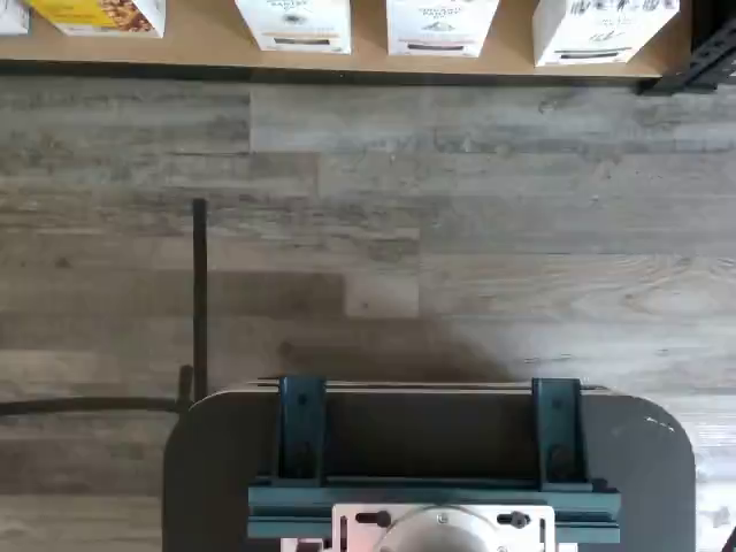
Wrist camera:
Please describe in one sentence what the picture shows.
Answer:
The picture is a downward view of a grey wood-plank floor, with a shelf of mostly white cartons along the top and a dark platform bearing teal brackets and a silver plate at the bottom.
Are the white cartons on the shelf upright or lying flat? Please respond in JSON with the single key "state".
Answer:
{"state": "upright"}
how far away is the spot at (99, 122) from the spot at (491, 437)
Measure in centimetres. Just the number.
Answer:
72
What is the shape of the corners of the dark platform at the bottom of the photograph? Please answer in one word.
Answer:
Rounded
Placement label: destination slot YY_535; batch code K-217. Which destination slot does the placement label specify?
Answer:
The label specifies destination slot YY_535.
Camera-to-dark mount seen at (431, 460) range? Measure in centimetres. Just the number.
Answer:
66
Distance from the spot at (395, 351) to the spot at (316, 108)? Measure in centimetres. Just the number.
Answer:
37
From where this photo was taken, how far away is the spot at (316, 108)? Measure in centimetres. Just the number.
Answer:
100
